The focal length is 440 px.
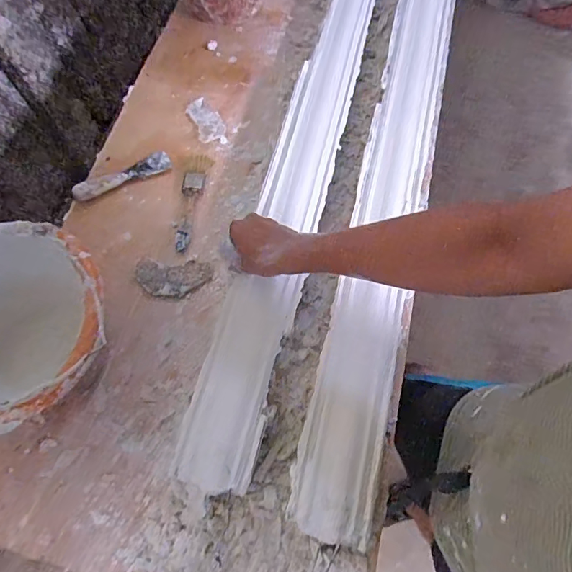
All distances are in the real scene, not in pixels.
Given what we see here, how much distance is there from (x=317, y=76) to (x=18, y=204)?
88.5 cm

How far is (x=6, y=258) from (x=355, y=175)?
1.855ft

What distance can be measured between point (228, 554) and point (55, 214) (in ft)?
3.628

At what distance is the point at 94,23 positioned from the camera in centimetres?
136.4

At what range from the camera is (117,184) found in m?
0.773

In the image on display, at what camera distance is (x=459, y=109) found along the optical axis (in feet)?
5.989

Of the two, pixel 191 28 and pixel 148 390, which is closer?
pixel 148 390

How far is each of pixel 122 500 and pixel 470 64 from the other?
2112mm

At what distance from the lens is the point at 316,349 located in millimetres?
656

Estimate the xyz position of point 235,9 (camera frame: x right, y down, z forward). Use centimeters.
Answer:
(-10.5, -58.1, 92.0)

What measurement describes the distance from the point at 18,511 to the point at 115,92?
130.7 cm

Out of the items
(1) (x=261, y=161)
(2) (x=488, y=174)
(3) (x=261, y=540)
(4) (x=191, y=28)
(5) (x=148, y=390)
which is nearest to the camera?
(3) (x=261, y=540)

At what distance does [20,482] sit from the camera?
584mm

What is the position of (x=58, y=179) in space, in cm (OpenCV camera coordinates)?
(-66.6, -31.1, 128.3)

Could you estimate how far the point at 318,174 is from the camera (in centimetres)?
73.5

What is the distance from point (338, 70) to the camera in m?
0.838

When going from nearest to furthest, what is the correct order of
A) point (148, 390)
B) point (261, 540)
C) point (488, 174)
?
point (261, 540), point (148, 390), point (488, 174)

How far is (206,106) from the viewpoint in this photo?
33.55 inches

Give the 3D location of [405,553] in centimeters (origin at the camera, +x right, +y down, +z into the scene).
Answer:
(34.9, 78.4, 128.4)

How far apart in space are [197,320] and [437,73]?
0.690 metres

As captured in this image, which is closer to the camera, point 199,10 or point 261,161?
point 261,161

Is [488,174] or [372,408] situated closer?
[372,408]

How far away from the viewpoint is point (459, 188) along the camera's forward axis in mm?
1712
